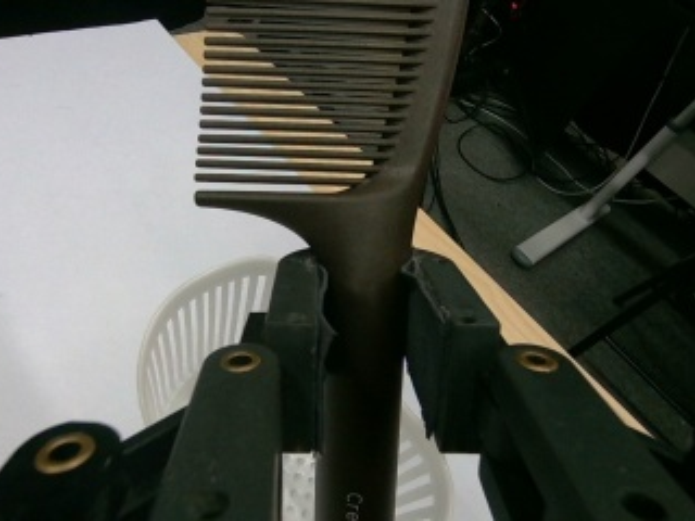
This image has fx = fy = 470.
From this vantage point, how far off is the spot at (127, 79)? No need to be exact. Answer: 40 cm
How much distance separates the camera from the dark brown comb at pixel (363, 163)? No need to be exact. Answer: 8 cm
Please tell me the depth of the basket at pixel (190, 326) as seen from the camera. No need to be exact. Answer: 22 cm
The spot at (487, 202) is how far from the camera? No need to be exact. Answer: 148 cm
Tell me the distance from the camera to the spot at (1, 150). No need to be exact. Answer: 32 cm
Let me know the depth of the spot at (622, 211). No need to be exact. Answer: 164 cm
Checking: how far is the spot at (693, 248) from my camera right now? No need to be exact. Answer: 163 cm
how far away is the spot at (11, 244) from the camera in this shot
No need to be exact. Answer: 28 cm
